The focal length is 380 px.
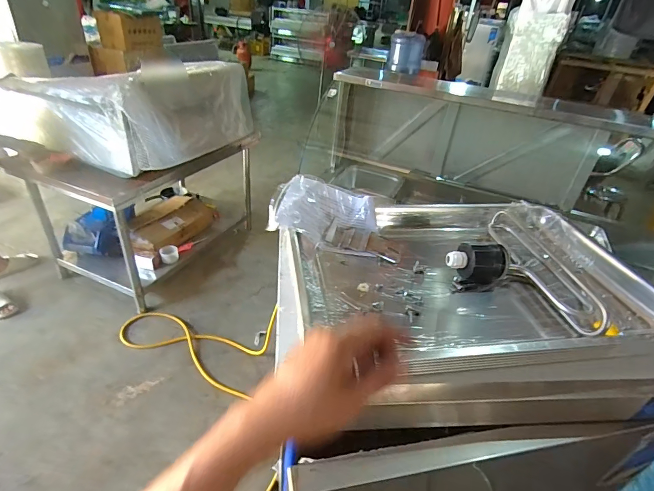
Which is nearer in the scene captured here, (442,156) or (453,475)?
(453,475)

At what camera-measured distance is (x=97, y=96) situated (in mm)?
1581

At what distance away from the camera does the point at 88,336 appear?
1911mm

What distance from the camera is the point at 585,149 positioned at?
5.578 ft

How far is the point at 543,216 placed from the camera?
0.823 m

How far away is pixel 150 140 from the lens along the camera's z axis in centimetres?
158.8

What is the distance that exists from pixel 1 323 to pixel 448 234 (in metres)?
2.375

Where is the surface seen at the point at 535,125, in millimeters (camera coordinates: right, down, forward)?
(987, -569, 1777)

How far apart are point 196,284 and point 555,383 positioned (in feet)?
6.577

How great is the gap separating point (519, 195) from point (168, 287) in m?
2.001

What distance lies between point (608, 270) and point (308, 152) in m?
1.309

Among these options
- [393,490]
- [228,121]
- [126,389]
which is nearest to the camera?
[393,490]

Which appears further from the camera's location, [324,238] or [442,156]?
[442,156]

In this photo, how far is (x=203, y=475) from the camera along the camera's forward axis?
281 millimetres

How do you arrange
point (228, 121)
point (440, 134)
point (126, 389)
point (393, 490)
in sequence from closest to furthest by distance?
point (393, 490), point (126, 389), point (440, 134), point (228, 121)

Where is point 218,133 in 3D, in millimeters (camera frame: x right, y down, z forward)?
(-640, -658, 2216)

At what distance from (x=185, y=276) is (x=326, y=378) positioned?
83.59 inches

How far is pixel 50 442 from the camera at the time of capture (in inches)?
62.10

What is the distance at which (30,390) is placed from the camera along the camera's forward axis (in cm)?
167.5

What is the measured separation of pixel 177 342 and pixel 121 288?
0.446 meters

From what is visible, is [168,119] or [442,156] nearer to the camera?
[168,119]

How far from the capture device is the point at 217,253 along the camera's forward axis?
2.357m

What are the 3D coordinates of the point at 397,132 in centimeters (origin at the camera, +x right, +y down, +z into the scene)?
(38.9, -62.6, 208.8)
